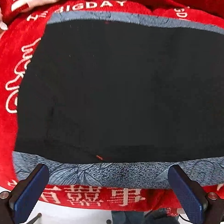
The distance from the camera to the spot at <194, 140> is 18 cm.
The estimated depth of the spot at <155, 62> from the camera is 22 cm.
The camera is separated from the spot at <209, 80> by 20 cm.
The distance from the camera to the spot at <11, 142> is 20 cm.
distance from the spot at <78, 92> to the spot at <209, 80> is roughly 22 cm
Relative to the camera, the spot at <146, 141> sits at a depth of 18 cm.
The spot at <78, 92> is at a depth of 20 cm.
